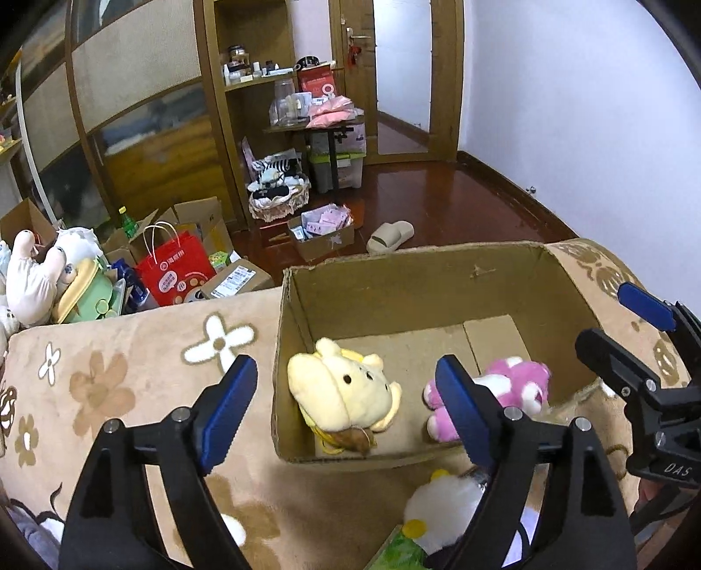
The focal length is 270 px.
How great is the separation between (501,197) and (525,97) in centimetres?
69.2

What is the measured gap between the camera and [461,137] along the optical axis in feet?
5.655

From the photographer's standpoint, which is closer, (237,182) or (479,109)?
(237,182)

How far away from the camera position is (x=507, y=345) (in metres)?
0.261

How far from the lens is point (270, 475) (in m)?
0.187

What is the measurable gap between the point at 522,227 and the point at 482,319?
52.08 inches

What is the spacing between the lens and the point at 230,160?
970 mm

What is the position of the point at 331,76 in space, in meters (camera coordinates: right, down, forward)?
(-0.088, -1.142, 1.146)

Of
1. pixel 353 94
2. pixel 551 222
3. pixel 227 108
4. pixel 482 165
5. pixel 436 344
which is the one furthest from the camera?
pixel 482 165

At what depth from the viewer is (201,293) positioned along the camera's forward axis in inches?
30.58

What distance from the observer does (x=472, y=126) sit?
62.16 inches

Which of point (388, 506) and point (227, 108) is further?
point (227, 108)

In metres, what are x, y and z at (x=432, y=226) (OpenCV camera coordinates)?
(0.411, -0.288, 1.243)

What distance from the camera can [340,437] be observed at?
173 mm

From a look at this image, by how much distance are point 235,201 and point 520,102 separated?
166.0 centimetres

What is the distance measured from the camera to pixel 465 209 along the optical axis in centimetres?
136.7

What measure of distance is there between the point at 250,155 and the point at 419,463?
4.405ft
